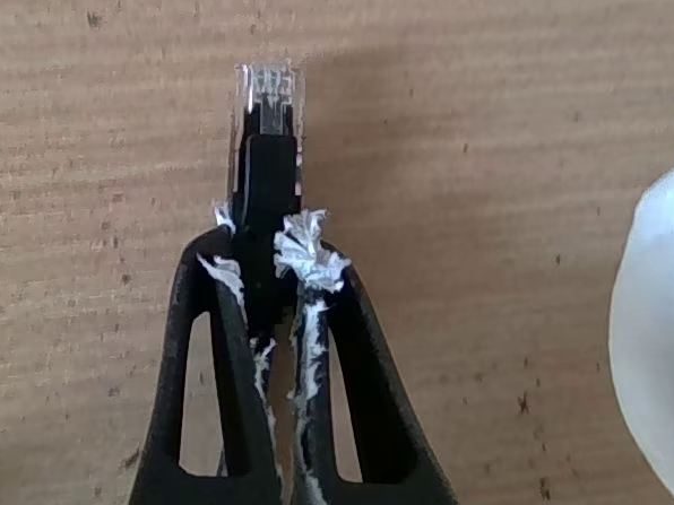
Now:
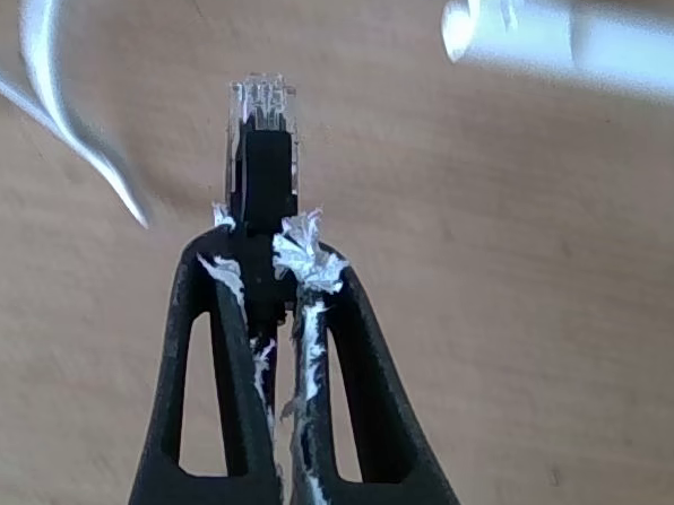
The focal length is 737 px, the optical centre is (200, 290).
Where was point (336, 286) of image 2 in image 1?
on the gripper
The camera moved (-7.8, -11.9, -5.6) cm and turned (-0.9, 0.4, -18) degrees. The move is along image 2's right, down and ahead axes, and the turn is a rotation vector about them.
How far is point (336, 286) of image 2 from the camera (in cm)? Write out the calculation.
Match in image 1: it moves with the camera, so can't triangulate
Depth: about 11.0 cm
